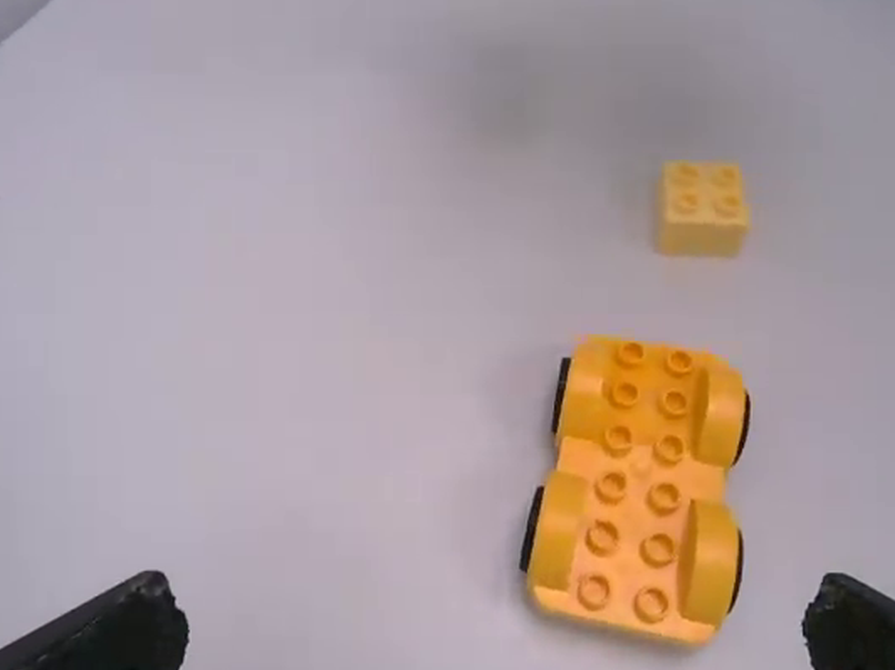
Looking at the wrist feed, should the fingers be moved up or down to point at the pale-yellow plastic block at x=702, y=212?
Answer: Up
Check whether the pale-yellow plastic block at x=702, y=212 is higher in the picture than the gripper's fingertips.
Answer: Yes
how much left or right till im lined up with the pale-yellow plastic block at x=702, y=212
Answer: Right: 8.4 centimeters
